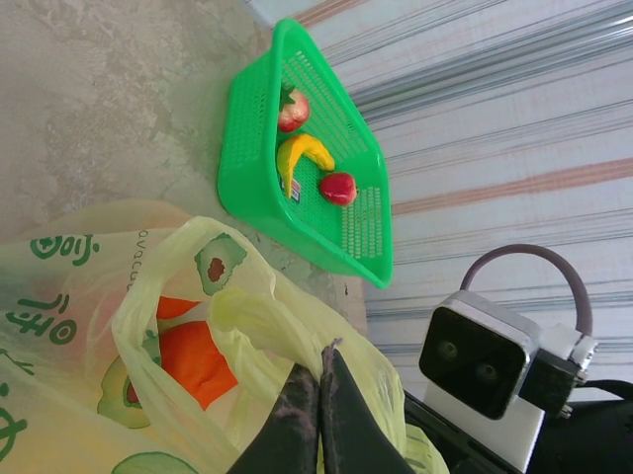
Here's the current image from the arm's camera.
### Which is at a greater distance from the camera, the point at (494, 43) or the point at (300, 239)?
point at (494, 43)

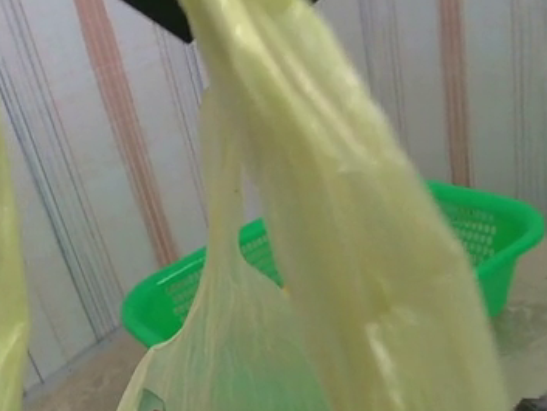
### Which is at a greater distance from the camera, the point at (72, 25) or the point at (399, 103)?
point at (399, 103)

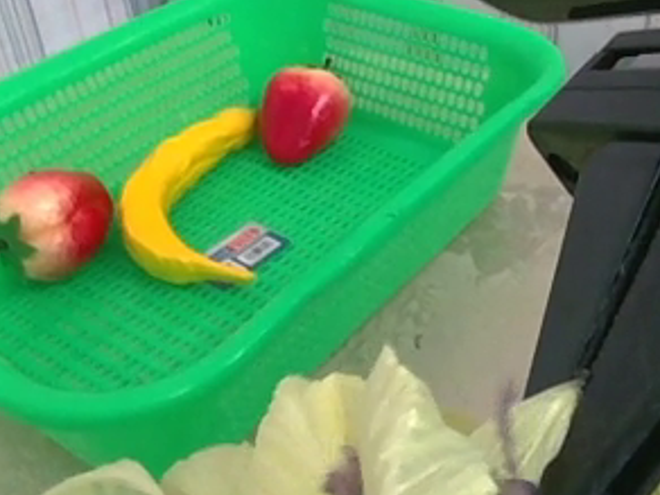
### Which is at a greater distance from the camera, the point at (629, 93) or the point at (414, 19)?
point at (414, 19)

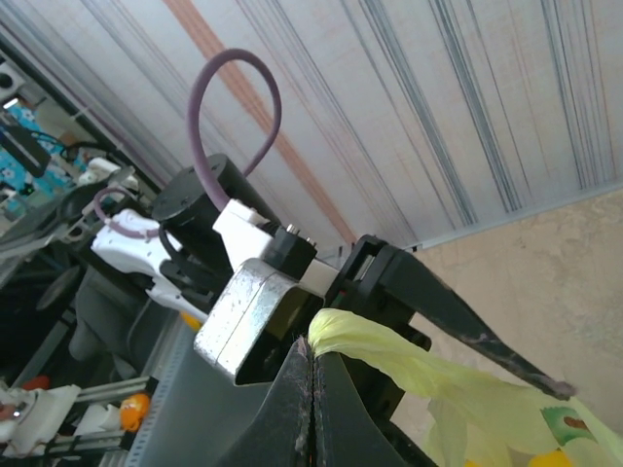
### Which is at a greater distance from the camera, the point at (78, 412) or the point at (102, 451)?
point at (78, 412)

